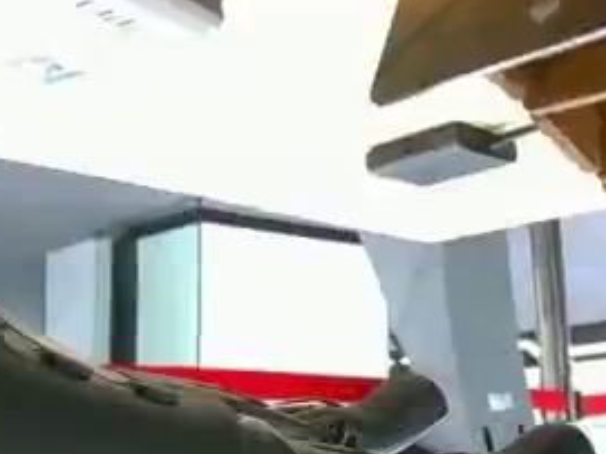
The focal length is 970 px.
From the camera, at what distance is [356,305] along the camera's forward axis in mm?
4204

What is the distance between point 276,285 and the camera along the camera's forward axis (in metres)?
3.961

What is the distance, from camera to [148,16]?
1.045 feet

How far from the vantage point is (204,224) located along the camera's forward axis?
3.800m

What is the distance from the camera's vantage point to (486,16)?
0.392ft

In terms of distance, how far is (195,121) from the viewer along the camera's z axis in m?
0.498

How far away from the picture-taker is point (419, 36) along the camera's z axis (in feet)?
0.420

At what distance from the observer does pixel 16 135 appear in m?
0.509

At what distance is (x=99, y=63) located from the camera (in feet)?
1.172
